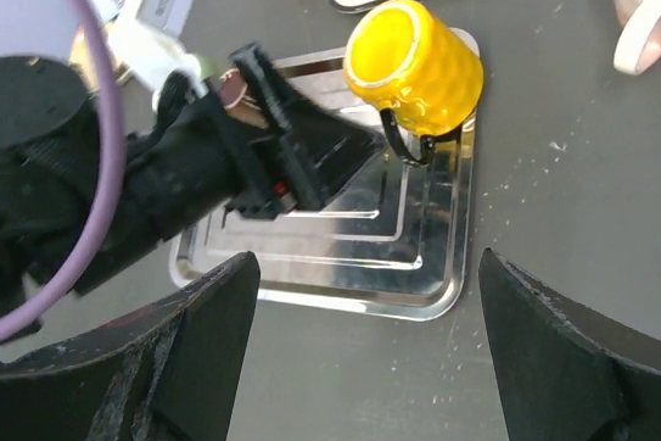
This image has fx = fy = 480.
Input: If the robot picked up the yellow mug, would it need to carry it left or right to reach the handle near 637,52? Format: JSON
Output: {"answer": "right"}
Input: The metal tray near 382,252 stays where it is. Does the handle need to be moved left or right to reach it? Format: JSON
Output: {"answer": "left"}
Input: For the handle to reach the metal tray near 382,252, which depth direction relative to the camera is needed: farther or closer? Format: JSON
Output: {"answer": "farther"}
Input: Starting from the yellow mug, which way in the image do you go to reach the metal tray near 382,252: up or down? Format: JSON
Output: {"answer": "down"}
